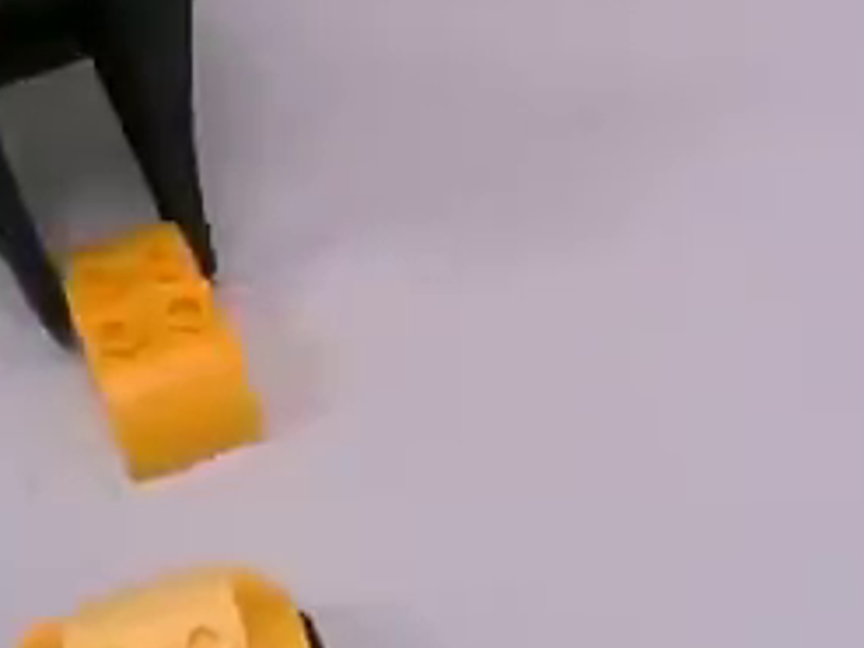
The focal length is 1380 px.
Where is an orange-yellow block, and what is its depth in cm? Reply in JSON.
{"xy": [159, 345], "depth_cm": 30.7}
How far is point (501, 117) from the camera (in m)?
0.385
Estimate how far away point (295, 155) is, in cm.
37.5
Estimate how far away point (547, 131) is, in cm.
38.2
